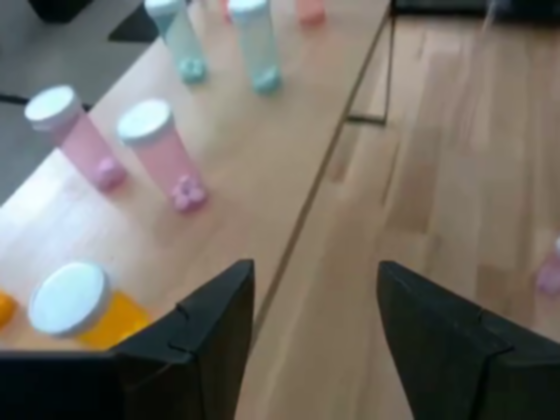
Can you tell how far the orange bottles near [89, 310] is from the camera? approximately 12.2 cm
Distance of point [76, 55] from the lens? approximately 249.9 cm
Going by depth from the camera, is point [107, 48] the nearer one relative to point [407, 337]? no
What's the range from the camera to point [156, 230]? approximately 21.0 cm
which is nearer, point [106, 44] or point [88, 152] point [88, 152]
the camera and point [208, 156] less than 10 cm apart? no
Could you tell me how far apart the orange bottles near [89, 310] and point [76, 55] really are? approximately 289.4 cm
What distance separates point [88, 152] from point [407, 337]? approximately 20.4 cm
